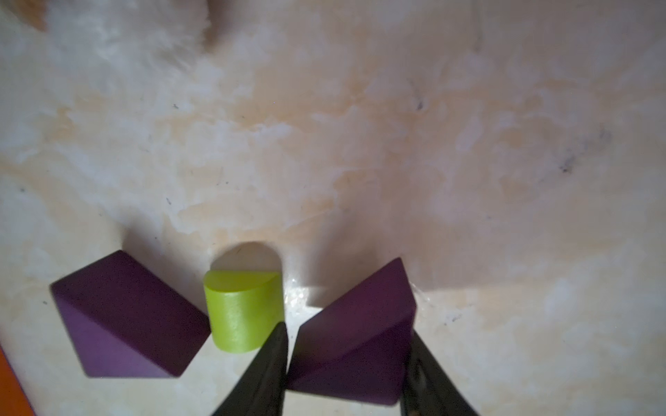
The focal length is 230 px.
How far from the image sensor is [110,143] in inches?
4.04

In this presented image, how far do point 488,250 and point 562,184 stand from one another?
3.8cm

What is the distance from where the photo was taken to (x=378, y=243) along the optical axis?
10.8 centimetres

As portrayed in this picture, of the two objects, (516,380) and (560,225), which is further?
(516,380)

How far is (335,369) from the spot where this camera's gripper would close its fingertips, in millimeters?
14

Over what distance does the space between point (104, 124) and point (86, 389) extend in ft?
0.488

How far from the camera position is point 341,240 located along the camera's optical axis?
10.9 cm

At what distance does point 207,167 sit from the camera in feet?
0.339

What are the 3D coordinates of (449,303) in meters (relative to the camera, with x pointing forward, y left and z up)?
(0.114, -0.057, -0.044)

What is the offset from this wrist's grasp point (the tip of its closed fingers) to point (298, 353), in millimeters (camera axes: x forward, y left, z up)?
(1, 15, -6)

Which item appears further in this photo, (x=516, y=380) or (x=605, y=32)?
(x=516, y=380)

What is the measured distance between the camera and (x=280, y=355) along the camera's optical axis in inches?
3.25

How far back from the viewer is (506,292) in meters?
0.111

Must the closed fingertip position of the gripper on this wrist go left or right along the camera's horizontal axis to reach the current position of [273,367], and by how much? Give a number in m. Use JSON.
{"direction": "left", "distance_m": 0.020}

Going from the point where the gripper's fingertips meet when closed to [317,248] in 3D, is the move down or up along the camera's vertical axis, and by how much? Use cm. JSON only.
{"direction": "up", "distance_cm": 3.2}

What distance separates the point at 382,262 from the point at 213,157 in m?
0.088

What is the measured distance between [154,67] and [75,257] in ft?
0.324

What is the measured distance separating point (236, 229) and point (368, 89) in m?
0.082

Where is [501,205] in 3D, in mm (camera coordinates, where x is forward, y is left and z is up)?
(102, -73, 0)

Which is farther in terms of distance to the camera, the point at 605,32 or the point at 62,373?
the point at 62,373

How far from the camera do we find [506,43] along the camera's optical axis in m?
0.087

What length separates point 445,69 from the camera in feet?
0.296

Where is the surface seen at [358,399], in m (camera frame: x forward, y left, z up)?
(0.084, -0.009, -0.065)

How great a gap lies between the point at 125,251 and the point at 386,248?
0.419 feet

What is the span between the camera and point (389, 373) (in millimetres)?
81
